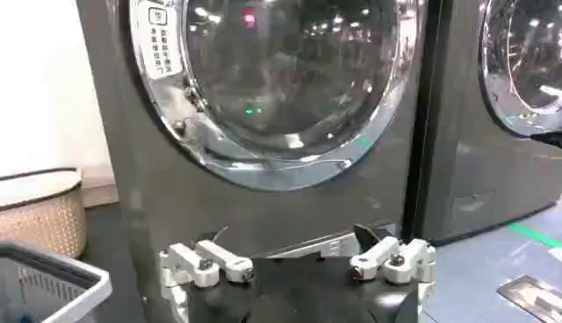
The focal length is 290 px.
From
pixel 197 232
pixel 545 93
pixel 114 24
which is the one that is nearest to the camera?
pixel 114 24

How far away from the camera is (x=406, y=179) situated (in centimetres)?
81.9

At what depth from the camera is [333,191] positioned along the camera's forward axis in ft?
2.353

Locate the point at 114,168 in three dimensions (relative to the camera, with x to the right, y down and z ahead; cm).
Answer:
(-29.8, 0.5, 51.4)

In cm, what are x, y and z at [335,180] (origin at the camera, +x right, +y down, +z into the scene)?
(13.0, 3.7, 71.0)

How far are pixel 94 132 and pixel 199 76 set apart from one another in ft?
2.922

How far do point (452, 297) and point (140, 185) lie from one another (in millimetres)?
730

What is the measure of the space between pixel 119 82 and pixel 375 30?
1.668 feet

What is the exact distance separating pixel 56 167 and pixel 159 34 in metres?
1.006

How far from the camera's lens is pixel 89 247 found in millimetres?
891

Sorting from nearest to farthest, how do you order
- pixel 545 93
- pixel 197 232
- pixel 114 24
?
pixel 114 24 → pixel 197 232 → pixel 545 93

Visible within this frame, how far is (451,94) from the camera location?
2.432 ft

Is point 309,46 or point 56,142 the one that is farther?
point 56,142

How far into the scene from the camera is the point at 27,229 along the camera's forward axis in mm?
699

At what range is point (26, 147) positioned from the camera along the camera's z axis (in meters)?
1.065

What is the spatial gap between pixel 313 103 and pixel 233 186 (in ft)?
0.797

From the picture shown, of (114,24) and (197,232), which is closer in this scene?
(114,24)

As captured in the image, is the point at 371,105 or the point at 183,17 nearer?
the point at 183,17

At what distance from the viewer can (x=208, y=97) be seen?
1.675 ft

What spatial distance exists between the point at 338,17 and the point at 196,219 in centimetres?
49.7

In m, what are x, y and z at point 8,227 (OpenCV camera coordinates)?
(-0.637, 0.146, 0.671)

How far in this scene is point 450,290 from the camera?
69.8 cm

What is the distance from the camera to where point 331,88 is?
61.9 cm
